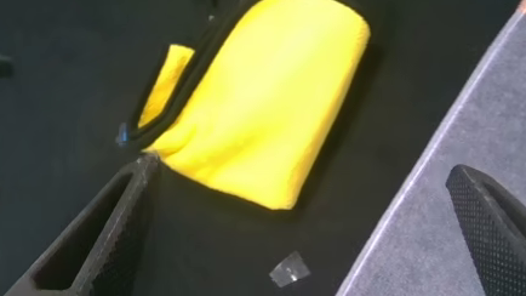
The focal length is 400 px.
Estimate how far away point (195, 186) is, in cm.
34.0
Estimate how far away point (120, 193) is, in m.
0.10
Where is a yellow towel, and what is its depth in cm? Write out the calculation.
Pixel: (263, 102)
Endpoints: (210, 63), (331, 123)
Span in pixels = √((331 − 210)² + (123 − 63)²) = 135 px
True span ≈ 10.3 cm
Depth = focal length × true span ÷ span in pixels = 400 × 10.3 ÷ 135 = 30.5 cm
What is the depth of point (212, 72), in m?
0.30
